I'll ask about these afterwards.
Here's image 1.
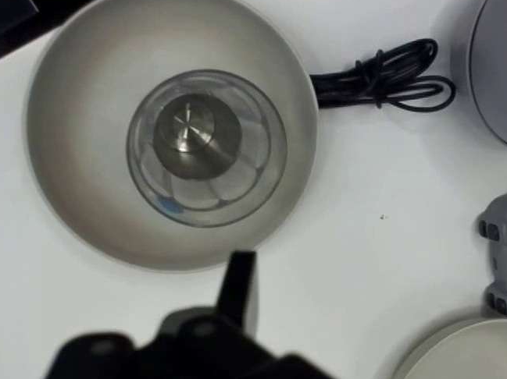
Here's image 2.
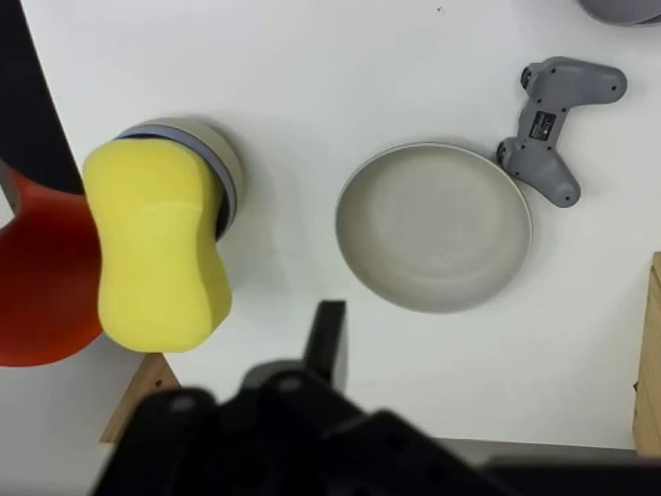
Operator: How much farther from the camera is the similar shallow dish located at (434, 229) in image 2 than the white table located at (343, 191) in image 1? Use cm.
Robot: 19.6 cm
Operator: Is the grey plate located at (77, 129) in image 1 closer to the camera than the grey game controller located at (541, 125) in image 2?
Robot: yes
